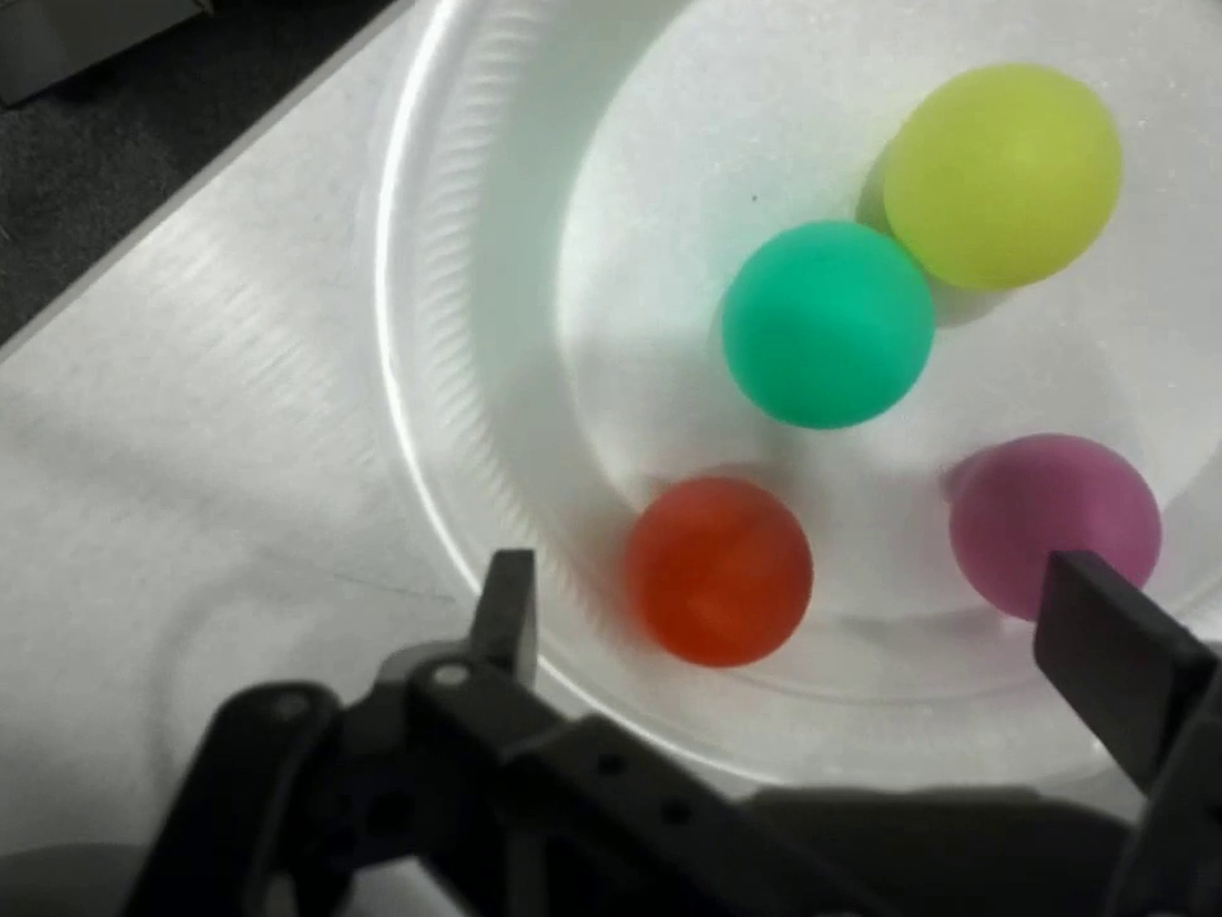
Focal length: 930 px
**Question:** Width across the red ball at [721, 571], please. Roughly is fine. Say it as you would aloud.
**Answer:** four centimetres

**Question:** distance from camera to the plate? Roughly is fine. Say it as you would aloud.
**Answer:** eighteen centimetres

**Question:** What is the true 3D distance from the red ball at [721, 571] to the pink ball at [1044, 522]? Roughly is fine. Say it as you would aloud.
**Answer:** six centimetres

